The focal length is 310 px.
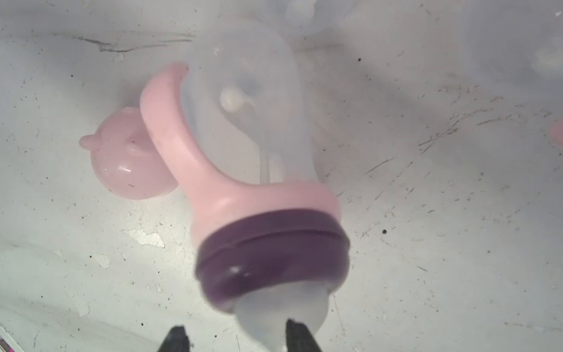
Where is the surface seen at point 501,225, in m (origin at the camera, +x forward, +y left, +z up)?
(0.225, -0.139, -0.029)

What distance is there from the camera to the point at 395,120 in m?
0.226

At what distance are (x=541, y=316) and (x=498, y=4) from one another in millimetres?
186

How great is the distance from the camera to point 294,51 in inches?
8.97

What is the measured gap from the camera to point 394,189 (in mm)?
229

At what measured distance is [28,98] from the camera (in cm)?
25.1

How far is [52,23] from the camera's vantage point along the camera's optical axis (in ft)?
0.802

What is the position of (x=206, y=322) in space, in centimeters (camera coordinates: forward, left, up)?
(24.9, 6.2, -11.0)

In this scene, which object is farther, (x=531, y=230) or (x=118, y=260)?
(x=118, y=260)

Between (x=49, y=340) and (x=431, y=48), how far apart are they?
0.388 meters

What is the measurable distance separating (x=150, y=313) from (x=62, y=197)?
12.4 cm

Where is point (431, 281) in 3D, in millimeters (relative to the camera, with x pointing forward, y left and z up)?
(231, -99, -66)

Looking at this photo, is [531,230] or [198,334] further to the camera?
[198,334]

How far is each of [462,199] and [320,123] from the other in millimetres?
103

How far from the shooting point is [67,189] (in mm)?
253

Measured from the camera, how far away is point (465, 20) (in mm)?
218

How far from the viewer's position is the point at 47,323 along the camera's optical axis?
0.264 meters

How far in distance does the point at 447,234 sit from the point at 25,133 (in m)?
0.354

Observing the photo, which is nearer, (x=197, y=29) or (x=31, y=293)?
(x=197, y=29)

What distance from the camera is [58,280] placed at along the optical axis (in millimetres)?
260

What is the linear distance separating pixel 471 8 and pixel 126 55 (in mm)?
251
